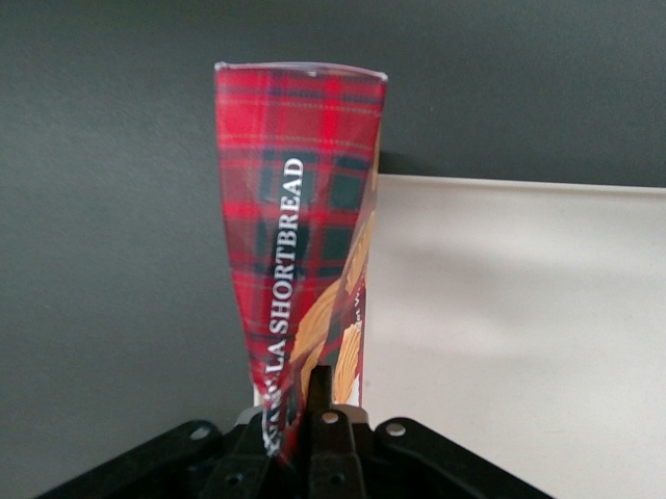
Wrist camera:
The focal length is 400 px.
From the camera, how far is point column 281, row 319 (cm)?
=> 9.3cm
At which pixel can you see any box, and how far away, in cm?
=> column 297, row 209, 9.1cm
